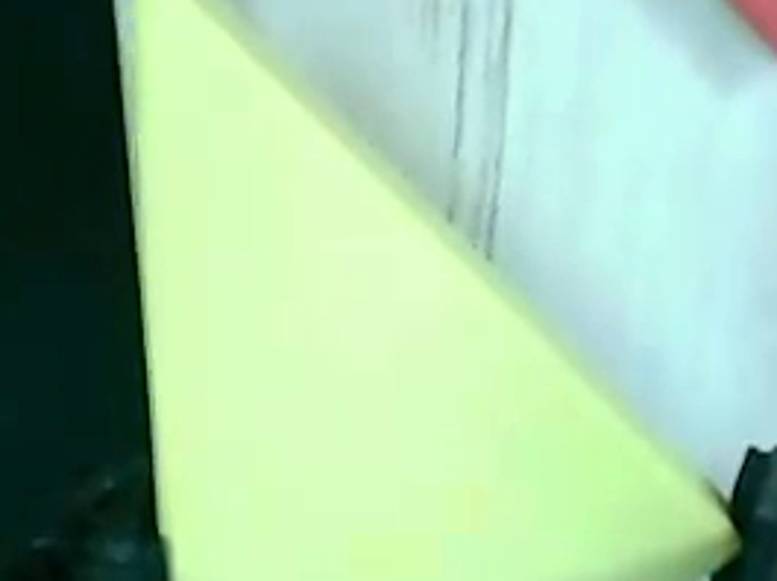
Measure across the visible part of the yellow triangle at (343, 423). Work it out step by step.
Real size ~ 4.0 cm
Edges: (153, 437), (618, 403)
Size in pixels = sqrt((618 - 153)**2 + (437 - 403)**2) = 466 px
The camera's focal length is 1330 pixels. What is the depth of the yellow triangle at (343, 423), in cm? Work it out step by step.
Depth = focal length * real size / size in pixels = 1330 * 4.0 / 466 = 11.4 cm
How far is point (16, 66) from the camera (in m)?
0.13
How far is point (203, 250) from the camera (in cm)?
10.8
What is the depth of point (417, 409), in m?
0.11
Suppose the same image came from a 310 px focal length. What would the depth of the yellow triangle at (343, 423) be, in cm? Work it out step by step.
Depth = focal length * real size / size in pixels = 310 * 4.0 / 466 = 2.7 cm
